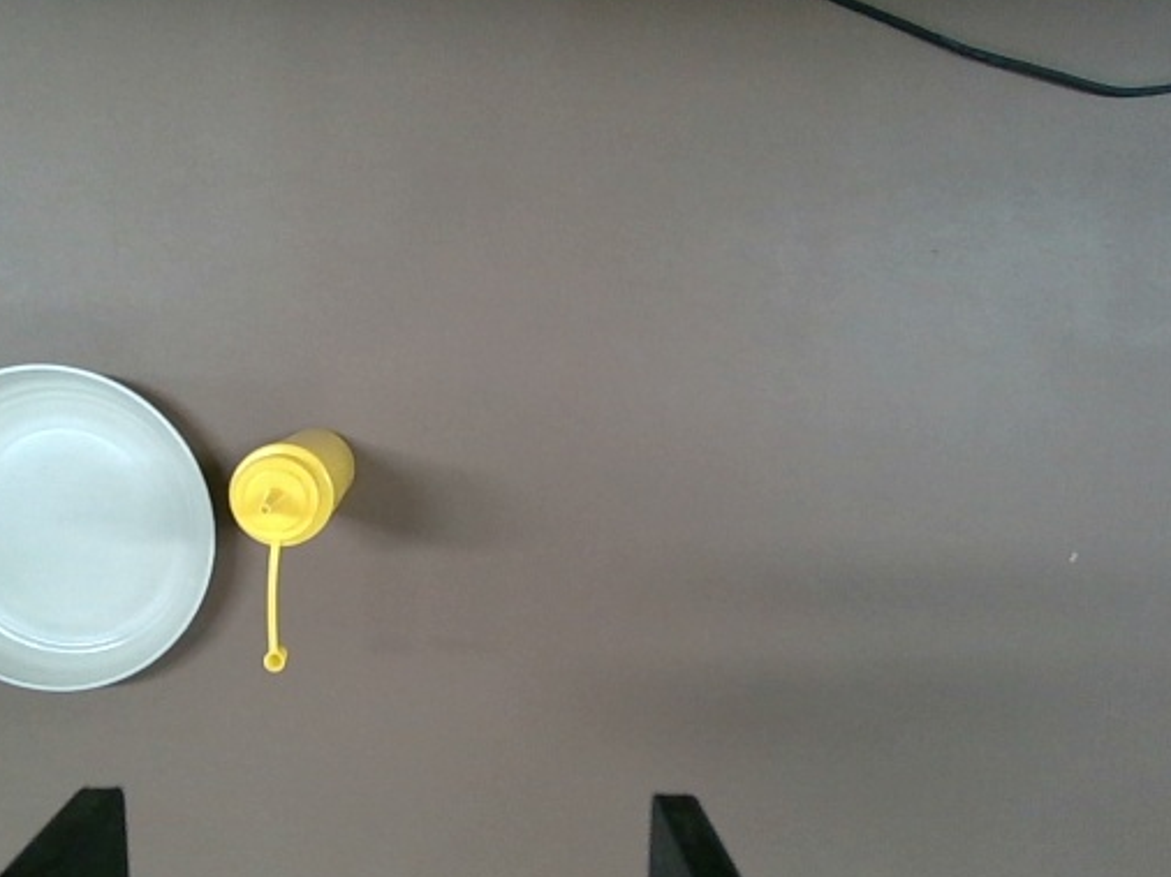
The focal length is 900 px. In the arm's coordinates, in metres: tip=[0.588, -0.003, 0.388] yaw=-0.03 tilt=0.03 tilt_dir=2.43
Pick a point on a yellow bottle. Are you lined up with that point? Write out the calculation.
Yellow bottle: pixel (290, 489)
Where the gripper would land: (447, 524)
Gap right in the image ≈ -0.065 m
Gap up in the image ≈ 0.037 m
Image right, in the arm's axes = (cos(yaw), sin(yaw)) = (cos(-0.03), sin(-0.03)) = (1.000, -0.030)
Image up, in the arm's axes = (-sin(yaw), cos(yaw)) = (0.030, 1.000)
Move = gap right × image right + gap up × image up = -0.065 × (1.000, -0.030) + 0.037 × (0.030, 1.000) = (-0.064, 0.039) m
Target = tip + move = (0.588, -0.003) + (-0.064, 0.039) = (0.524, 0.036) m
Length of the move = √((-0.064)² + 0.039²) = 0.075 m
Lined up (within 0.02 m)? 0.075 ≥ 0.02, so no
